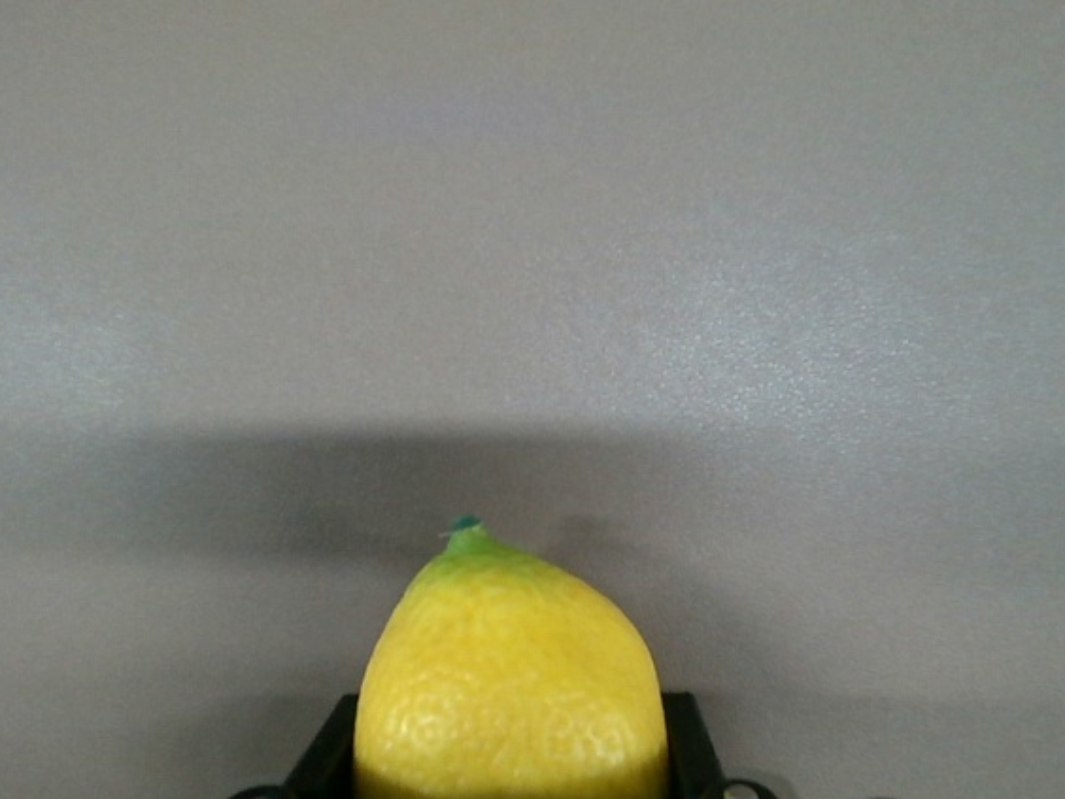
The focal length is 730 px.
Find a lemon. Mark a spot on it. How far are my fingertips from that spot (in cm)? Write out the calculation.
Where the fingertips would meet: pixel (519, 722), depth ≈ 16.4 cm
Lemon: pixel (510, 741), depth ≈ 11.7 cm
Ahead = object depth - fingertip depth = 11.7 - 16.4 = -4.7 cm
Right of the fingertips ≈ 0.2 cm
Down from the fingertips ≈ -1.4 cm
Total distance = sqrt(ahead^2 + right^2 + down^2) = sqrt((-4.7)^2 + 0.2^2 + (-1.4)^2) = 4.9 cm
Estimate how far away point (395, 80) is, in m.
0.165
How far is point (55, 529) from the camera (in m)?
0.175
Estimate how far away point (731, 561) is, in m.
0.167
